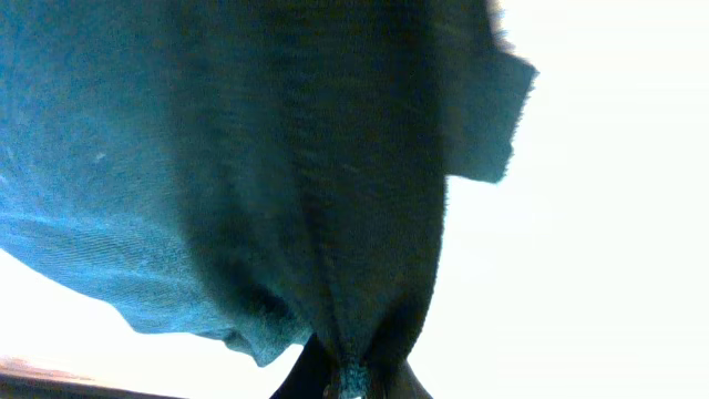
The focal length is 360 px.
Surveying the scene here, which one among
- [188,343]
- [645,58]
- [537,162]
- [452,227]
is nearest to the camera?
[645,58]

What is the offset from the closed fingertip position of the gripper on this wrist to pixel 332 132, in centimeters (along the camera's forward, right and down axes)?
(2.9, -0.6, -5.7)

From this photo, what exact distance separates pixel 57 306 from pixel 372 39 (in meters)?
0.253

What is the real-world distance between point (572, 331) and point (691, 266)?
0.057m

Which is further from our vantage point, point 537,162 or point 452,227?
point 452,227

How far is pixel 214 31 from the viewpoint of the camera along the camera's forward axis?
10.9 centimetres

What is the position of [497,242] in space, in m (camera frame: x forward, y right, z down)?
(0.146, 0.060, 0.018)

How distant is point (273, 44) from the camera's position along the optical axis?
11.0 cm

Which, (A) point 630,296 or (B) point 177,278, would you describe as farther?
(B) point 177,278

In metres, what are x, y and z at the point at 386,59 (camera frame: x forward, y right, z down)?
(0.110, 0.011, -0.042)

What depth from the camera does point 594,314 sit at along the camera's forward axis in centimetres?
16.3

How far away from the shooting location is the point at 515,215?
0.137m

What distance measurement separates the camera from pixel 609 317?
162 millimetres

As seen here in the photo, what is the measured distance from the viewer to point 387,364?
64 mm

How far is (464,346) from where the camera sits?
0.191 m

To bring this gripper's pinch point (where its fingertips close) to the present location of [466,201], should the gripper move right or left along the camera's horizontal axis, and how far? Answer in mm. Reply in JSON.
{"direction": "right", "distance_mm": 45}

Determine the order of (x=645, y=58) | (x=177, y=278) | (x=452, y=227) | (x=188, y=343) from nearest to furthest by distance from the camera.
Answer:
(x=645, y=58)
(x=452, y=227)
(x=177, y=278)
(x=188, y=343)

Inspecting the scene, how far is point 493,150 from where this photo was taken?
12.4 centimetres

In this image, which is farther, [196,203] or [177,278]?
[177,278]

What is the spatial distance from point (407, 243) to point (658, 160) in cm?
9.0

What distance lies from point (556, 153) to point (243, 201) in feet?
0.389

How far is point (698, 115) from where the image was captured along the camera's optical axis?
0.351 ft

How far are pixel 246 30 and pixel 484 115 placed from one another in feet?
0.261

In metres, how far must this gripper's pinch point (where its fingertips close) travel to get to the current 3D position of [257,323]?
0.110

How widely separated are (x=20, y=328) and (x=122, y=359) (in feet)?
0.232

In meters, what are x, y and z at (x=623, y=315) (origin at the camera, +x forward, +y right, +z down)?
(0.160, 0.123, 0.053)

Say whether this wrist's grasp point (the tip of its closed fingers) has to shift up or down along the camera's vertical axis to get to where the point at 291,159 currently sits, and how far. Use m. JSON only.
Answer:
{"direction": "up", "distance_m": 0.049}
